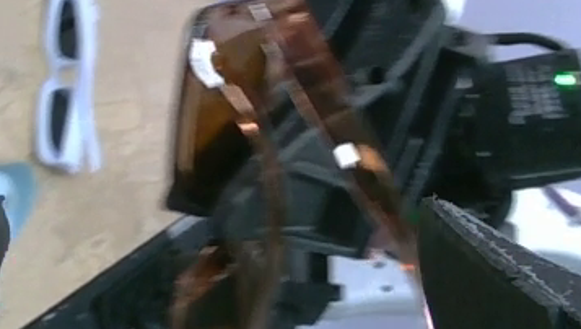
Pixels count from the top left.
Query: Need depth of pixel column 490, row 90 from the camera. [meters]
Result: Around 0.325 m
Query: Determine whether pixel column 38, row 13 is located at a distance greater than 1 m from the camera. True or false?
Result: False
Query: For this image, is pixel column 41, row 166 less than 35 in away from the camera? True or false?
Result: True
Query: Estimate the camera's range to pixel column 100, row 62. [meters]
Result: Around 0.566 m
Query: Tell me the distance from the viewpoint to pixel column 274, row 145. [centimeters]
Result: Around 20.4 cm
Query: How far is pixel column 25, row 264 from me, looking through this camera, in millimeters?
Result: Around 457 mm
